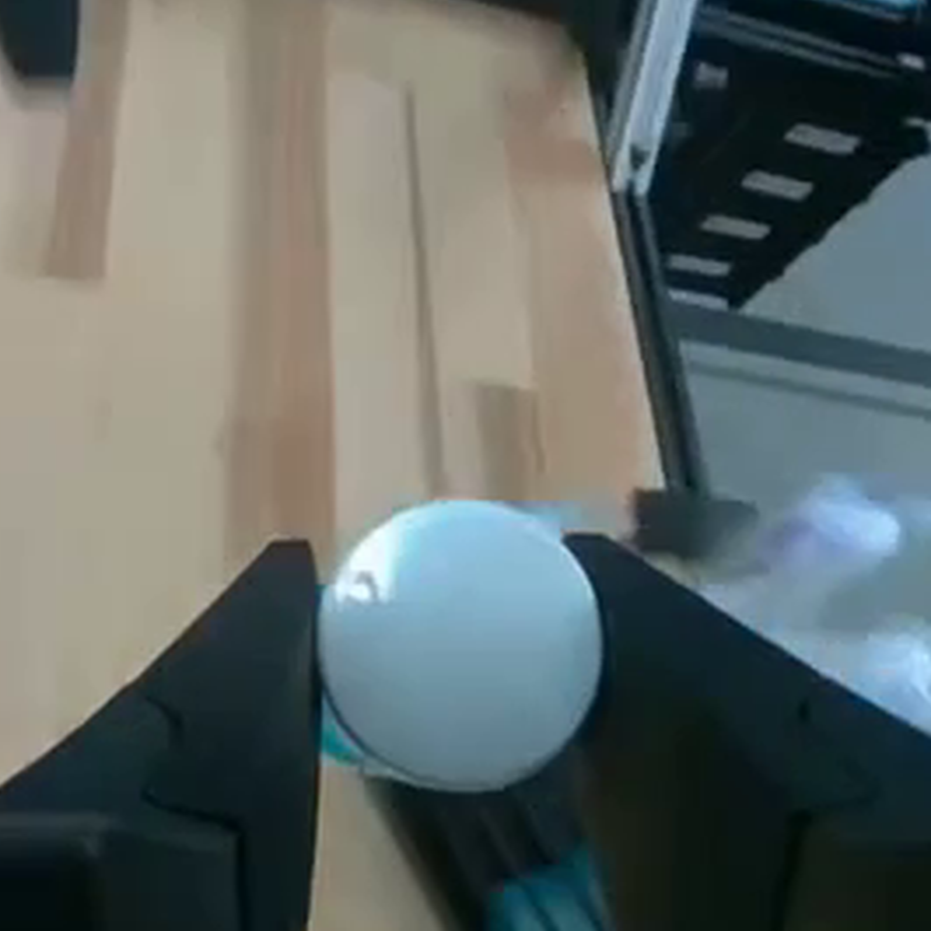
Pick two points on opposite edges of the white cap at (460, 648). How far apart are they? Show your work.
Actual span ≈ 2.2 cm
Edges: (460, 502), (460, 789)
Span in the image = 789 − 502 = 287 px
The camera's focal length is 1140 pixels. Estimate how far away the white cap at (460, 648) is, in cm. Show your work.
Depth = focal length × actual span ÷ span in the image = 1140 × 2.2 ÷ 287 = 8.7 cm
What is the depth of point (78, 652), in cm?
35.2
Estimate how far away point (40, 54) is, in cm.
13.6
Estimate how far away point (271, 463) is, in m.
0.408
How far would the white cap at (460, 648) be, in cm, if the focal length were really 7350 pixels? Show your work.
Depth = focal length × actual span ÷ span in the image = 7350 × 2.2 ÷ 287 = 56.3 cm
